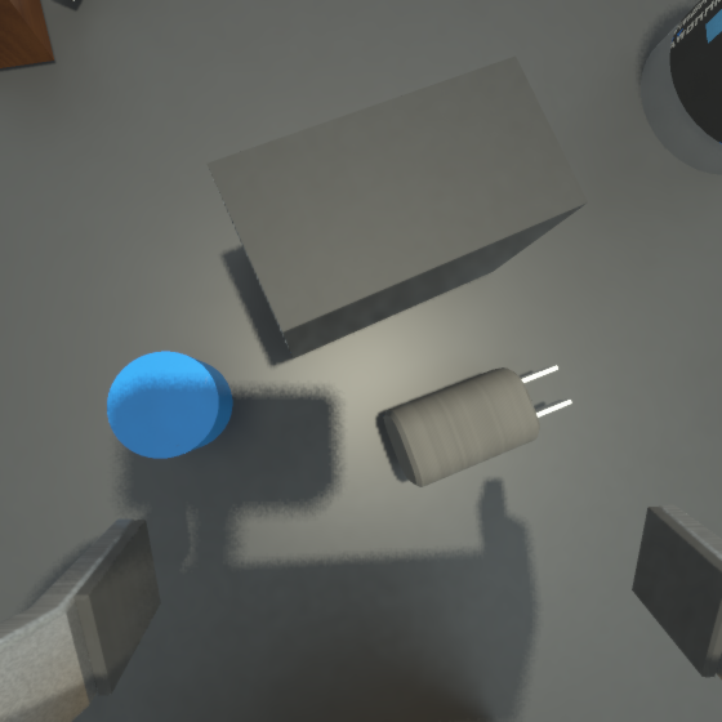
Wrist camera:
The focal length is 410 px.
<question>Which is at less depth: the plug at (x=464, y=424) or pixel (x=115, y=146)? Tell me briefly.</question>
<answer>The plug at (x=464, y=424), I think.</answer>
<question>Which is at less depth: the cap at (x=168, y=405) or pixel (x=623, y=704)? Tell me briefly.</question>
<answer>The cap at (x=168, y=405), I think.</answer>
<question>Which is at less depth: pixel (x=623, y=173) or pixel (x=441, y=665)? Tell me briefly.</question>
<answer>Pixel (x=441, y=665), I think.</answer>
